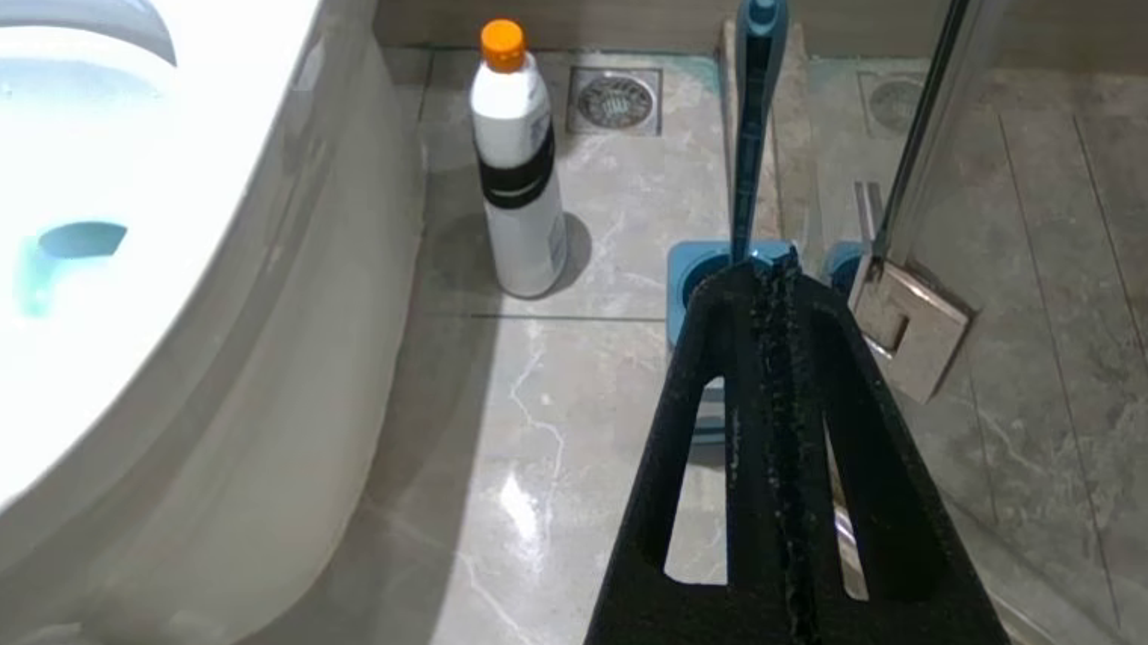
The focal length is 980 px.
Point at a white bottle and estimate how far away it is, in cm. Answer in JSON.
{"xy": [506, 89], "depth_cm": 66.7}
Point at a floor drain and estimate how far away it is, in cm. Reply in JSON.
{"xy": [614, 92], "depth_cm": 92.3}
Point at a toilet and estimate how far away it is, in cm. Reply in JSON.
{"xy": [64, 168], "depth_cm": 62.7}
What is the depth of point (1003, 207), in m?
0.43
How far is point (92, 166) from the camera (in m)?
0.63
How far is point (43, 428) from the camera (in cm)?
35.8
